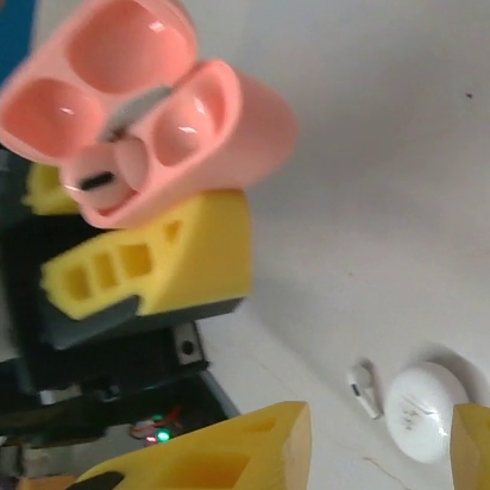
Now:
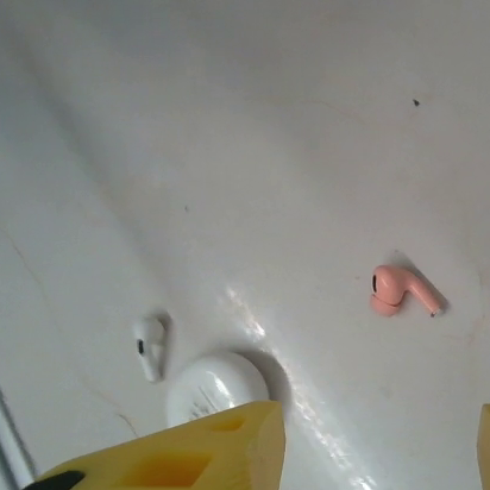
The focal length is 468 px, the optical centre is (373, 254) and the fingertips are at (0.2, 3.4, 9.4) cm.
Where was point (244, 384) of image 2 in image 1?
[437, 382]
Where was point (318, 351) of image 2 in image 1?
[487, 329]
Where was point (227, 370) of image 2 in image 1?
[419, 375]
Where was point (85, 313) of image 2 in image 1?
[315, 387]
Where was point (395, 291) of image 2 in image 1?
out of view
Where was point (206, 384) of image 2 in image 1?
[406, 391]
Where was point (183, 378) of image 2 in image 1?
[390, 396]
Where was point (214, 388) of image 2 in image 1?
[414, 392]
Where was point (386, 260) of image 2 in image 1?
out of view
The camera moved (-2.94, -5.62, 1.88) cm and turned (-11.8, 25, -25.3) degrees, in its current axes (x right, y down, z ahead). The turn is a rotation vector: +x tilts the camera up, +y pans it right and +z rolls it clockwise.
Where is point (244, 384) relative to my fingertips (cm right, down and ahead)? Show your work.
Same point in image 1: (437, 382)
Lens distortion: small
Without the rotation = (437, 382) rotated by (11.8, -25, 25.3) degrees = (193, 258)
Parallax in y = 258 - 384 = -126 px
Pixels from centre = 258 - 254 = 4 px
Depth = (focal length * move down - pixels from centre * move ahead) / parallax = (468 * (-5.62) - 4 * 1.88) / (-126) = (-2630.16 - 7.52) / (-126) = -2637.68 / (-126) = 20.9 cm
Right of the camera = (x - centre x) * depth / focal length = (244 - 373) * 20.9 / 468 = -5.8 cm
Down from the camera = (y - centre y) * depth / focal length = (384 - 254) * 20.9 / 468 = 5.8 cm
From the fingertips = (right, down, depth) - fingertips = (-5.8, 5.8, 20.9) - (0.2, 3.4, 9.4) = (-6.0, 2.4, 11.5) cm
Between the fingers? no
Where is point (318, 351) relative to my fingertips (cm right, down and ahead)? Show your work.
Same point in image 1: (487, 329)
Lens distortion: small
Without the rotation = (487, 329) rotated by (11.8, -25, 25.3) degrees = (264, 229)
Parallax in y = 229 - 351 = -122 px
Pixels from centre = 229 - 254 = -25 px
Depth = (focal length * move down - pixels from centre * move ahead) / parallax = (468 * (-5.62) - (-25) * 1.88) / (-122) = (-2630.16 - (-47)) / (-122) = -2583.16 / (-122) = 21.2 cm
Right of the camera = (x - centre x) * depth / focal length = (318 - 373) * 21.2 / 468 = -2.5 cm
Down from the camera = (y - centre y) * depth / focal length = (351 - 254) * 21.2 / 468 = 4.4 cm
From the fingertips = (right, down, depth) - fingertips = (-2.5, 4.4, 21.2) - (0.2, 3.4, 9.4) = (-2.7, 1.0, 11.8) cm
Between the fingers? no
